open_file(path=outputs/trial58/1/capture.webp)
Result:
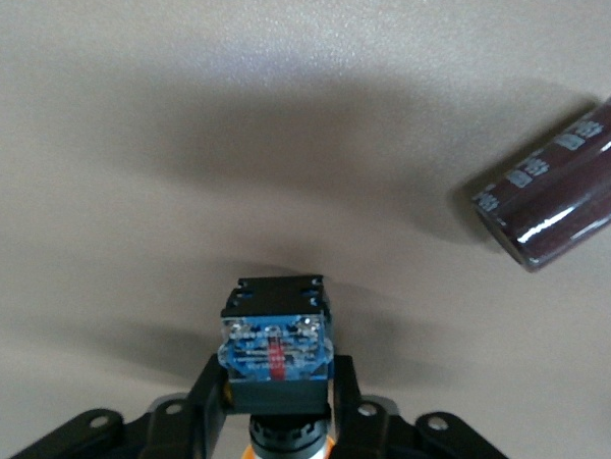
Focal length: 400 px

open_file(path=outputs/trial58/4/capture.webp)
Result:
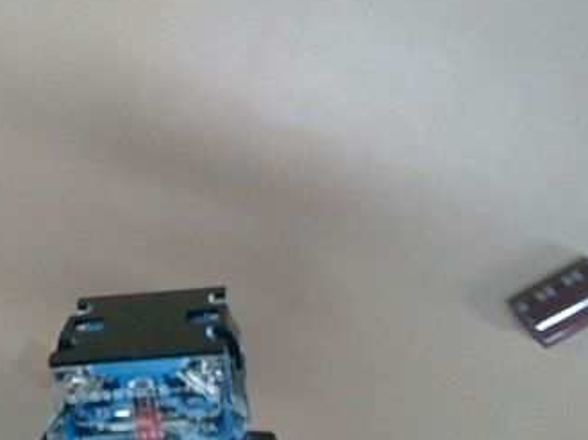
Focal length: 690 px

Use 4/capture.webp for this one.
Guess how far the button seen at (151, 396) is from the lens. approx. 12.2 centimetres
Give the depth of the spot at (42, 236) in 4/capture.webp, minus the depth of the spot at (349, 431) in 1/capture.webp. 30.8 centimetres
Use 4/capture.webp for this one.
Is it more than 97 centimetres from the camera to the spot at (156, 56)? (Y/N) N
